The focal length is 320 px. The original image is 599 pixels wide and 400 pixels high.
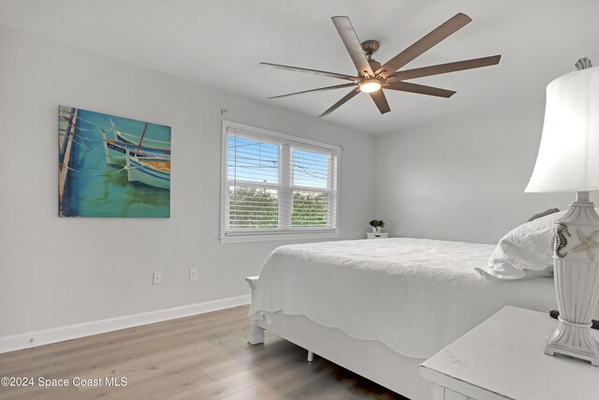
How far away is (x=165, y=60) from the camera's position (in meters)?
2.75

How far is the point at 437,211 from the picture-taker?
4.45 metres

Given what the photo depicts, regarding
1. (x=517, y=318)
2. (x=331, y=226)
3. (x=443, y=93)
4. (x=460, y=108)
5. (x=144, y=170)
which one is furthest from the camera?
(x=331, y=226)

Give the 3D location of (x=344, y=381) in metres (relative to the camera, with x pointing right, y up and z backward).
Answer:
(0.27, -1.09, -1.90)

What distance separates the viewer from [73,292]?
99.1 inches

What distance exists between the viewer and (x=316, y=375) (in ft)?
6.45

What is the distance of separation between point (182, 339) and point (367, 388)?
4.83 feet

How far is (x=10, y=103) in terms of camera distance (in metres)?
2.29

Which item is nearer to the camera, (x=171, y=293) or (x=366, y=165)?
(x=171, y=293)

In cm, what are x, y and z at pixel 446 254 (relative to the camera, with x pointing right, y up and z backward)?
(102, -37, -218)

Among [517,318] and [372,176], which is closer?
[517,318]

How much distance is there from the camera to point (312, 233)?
4.27 meters

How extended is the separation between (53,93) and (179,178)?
115 cm

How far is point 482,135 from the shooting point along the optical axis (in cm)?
401

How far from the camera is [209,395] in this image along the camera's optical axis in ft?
5.65

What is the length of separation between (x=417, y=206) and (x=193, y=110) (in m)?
3.35

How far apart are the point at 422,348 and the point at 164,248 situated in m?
2.42

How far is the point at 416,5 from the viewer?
1.94 m

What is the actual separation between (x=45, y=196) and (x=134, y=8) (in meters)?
1.54

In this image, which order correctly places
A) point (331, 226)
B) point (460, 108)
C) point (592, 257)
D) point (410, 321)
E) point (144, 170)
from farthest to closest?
1. point (331, 226)
2. point (460, 108)
3. point (144, 170)
4. point (410, 321)
5. point (592, 257)

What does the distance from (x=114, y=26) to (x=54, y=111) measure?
829 mm

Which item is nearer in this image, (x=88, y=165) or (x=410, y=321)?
(x=410, y=321)

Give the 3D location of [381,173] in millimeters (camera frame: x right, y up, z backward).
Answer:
(1339, 428, -5164)
